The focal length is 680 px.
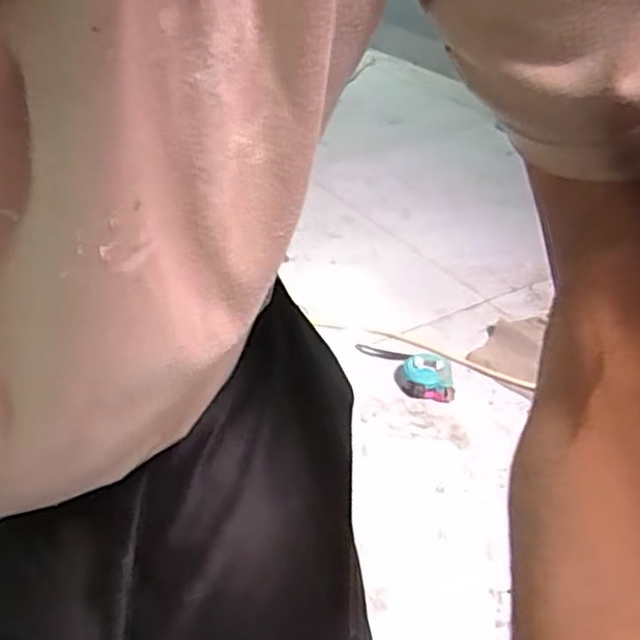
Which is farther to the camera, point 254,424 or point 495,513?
point 495,513

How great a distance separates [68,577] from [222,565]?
0.338ft

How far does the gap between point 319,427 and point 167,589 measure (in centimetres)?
14.8

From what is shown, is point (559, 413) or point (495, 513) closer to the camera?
point (559, 413)

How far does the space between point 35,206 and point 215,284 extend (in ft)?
0.207

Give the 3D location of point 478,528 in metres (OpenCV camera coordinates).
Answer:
(0.163, 0.214, 0.702)

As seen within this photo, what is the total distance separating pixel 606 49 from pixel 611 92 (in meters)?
0.010

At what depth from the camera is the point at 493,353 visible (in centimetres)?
95.3

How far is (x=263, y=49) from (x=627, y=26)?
0.093 metres

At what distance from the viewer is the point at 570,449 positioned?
0.159 m

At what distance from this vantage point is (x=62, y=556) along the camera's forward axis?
43.1 centimetres

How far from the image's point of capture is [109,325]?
207mm

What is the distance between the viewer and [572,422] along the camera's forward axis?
0.167 metres

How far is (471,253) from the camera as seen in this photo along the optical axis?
1.195 metres

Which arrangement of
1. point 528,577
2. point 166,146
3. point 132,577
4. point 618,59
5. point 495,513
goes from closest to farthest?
point 528,577
point 618,59
point 166,146
point 132,577
point 495,513

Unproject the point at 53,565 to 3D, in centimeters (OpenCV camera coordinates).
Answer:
(-16.8, 15.5, 43.0)

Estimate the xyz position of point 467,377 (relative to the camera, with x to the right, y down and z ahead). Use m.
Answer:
(0.195, 0.076, 0.905)

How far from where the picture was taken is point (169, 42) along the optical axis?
17.8cm

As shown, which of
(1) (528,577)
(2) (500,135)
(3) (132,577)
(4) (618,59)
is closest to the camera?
(1) (528,577)

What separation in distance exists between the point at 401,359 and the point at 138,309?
0.727 meters

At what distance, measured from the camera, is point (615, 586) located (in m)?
0.125

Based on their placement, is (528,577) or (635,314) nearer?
(528,577)

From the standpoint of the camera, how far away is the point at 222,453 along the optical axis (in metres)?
0.438
